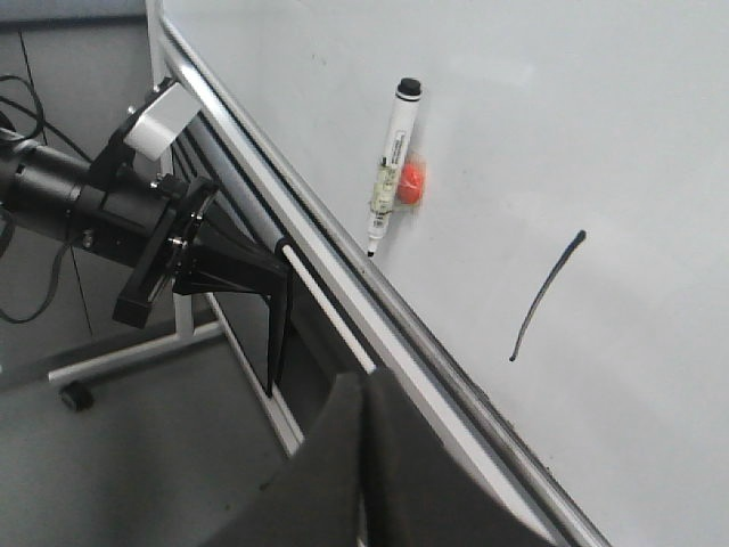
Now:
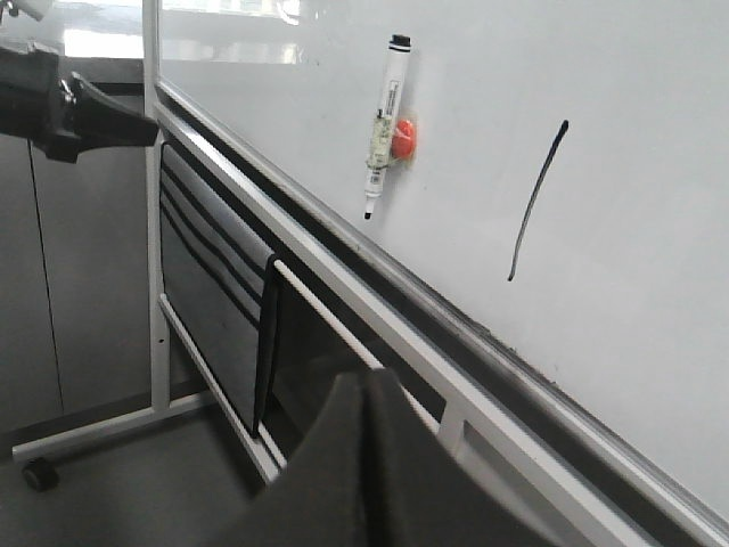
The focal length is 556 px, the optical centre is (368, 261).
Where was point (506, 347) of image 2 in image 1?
[504, 418]
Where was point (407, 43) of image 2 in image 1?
[416, 92]
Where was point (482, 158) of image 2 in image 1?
[490, 232]
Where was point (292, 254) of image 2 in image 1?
[299, 248]
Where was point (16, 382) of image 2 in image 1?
[45, 315]
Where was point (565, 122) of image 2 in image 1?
[582, 232]
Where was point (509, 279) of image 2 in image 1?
[511, 359]
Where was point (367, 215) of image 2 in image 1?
[370, 254]
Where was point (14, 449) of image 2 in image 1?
[50, 374]
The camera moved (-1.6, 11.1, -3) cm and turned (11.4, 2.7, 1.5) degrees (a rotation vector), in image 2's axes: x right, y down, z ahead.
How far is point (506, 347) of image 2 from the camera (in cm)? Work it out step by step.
Same point in image 1: (504, 418)
Lens distortion: small
With the camera's turn undone = (504, 418) rotated by (-11.4, -2.7, -1.5) degrees = (492, 540)
Parallax in y = 540 - 347 = 193 px
Pixels from centre = 540 - 261 = 279 px
Depth = (focal length × move down - pixels from centre × move ahead) / parallax = (556 × 11.1 - 279 × (-3)) / 193 = (6171.6 - (-837)) / 193 = 7008.6 / 193 = 36.3 cm
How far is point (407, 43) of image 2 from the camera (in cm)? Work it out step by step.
Same point in image 1: (416, 92)
Lens distortion: small
With the camera's turn undone = (416, 92) rotated by (-11.4, -2.7, -1.5) degrees = (385, 207)
Parallax in y = 207 - 43 = 164 px
Pixels from centre = 207 - 261 = -54 px
Depth = (focal length × move down - pixels from centre × move ahead) / parallax = (556 × 11.1 - (-54) × (-3)) / 164 = (6171.6 - 162) / 164 = 6009.6 / 164 = 36.6 cm
